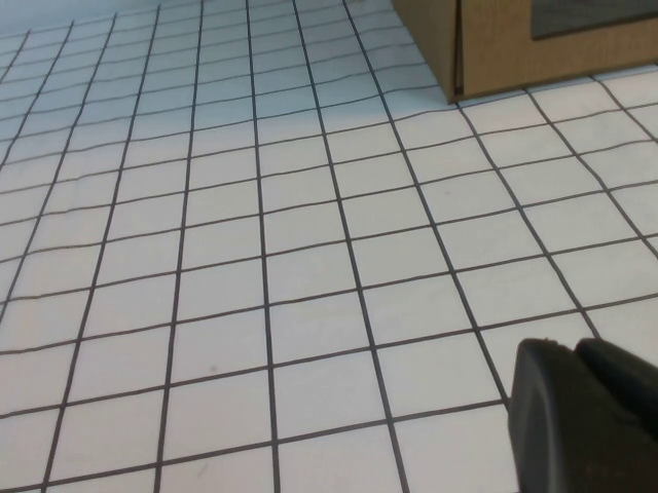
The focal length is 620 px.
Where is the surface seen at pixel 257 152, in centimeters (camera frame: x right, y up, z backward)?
(-4.4, 5.9, -37.1)

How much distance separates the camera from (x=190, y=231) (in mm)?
322

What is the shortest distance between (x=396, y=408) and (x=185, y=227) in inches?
6.24

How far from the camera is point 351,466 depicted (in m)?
0.21

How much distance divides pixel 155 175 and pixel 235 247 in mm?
95

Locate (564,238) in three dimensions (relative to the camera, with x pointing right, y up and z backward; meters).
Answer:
(0.101, 0.006, -0.273)

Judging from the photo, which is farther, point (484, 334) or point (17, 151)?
point (17, 151)

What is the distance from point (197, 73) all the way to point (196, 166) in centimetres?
13.3

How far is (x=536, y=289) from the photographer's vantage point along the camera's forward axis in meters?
0.25

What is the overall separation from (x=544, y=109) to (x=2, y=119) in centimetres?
37.8

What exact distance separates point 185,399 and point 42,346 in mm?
80

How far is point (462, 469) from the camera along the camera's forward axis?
0.660 ft

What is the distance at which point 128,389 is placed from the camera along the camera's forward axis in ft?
0.82

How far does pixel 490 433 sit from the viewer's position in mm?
209

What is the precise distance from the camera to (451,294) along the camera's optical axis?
25.9 centimetres

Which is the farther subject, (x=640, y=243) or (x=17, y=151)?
(x=17, y=151)

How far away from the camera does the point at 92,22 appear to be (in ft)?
1.97

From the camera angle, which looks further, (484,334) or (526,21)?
(526,21)

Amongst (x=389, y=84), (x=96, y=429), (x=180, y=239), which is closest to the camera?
(x=96, y=429)

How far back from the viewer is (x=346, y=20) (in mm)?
501

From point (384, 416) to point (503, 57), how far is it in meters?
0.22

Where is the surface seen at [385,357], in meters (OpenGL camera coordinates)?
(0.021, -0.041, -0.240)

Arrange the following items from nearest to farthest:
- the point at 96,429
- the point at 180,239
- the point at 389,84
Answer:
the point at 96,429
the point at 180,239
the point at 389,84
